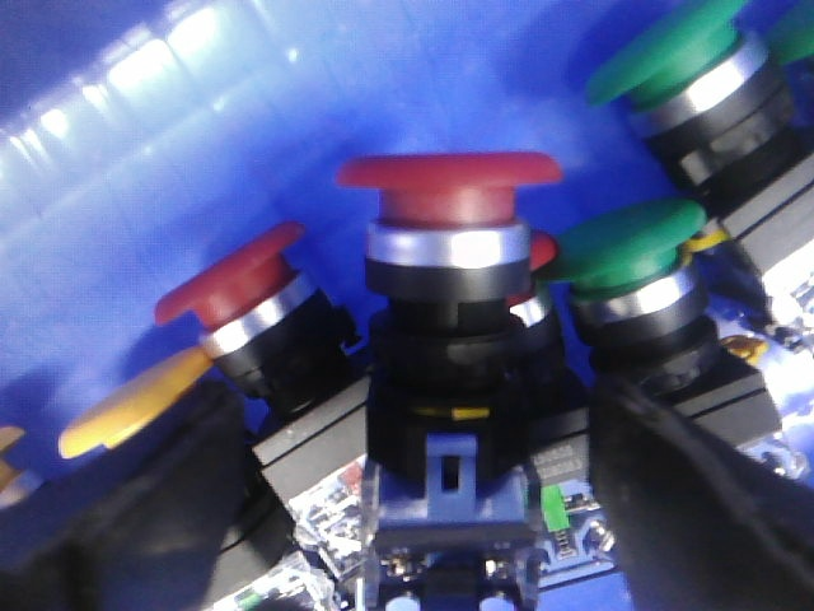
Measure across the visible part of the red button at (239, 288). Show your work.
Actual size ≈ 1.2 cm
Opposite edges: (221, 259), (251, 308)
Size in pixels = √((251 - 221)² + (308 - 259)²) = 57 px
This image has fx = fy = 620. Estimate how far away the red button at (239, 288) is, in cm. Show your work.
Distance from the camera = focal length × actual size / size in pixels = 620 × 1.2 / 57 = 13.1 cm
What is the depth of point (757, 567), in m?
0.07
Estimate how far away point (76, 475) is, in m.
0.08
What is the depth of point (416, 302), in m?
0.10
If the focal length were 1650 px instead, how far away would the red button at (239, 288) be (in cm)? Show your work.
Distance from the camera = focal length × actual size / size in pixels = 1650 × 1.2 / 57 = 34.7 cm
